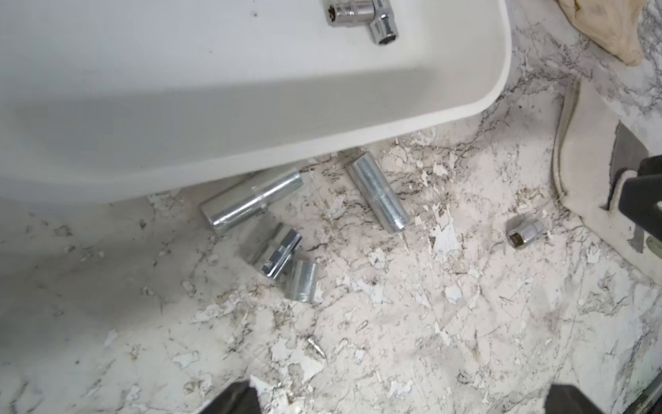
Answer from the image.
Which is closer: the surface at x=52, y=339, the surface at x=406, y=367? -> Checking the surface at x=52, y=339 against the surface at x=406, y=367, the one with less depth is the surface at x=52, y=339.
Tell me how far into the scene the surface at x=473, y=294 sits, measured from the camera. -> The distance from the camera to the surface at x=473, y=294 is 245 mm.
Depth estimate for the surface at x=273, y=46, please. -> The z-distance from the camera to the surface at x=273, y=46 is 202 mm.
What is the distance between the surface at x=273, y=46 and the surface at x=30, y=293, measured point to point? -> The straight-line distance between the surface at x=273, y=46 and the surface at x=30, y=293 is 148 mm.
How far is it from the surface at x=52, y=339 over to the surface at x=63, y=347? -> The 3D distance between the surface at x=52, y=339 and the surface at x=63, y=347 comes to 5 mm.
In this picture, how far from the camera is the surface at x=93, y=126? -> From the viewpoint of this photo, the surface at x=93, y=126 is 171 mm away.
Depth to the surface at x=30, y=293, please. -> Looking through the camera, the surface at x=30, y=293 is about 163 mm away.
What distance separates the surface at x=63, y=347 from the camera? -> The depth at the surface at x=63, y=347 is 165 mm.
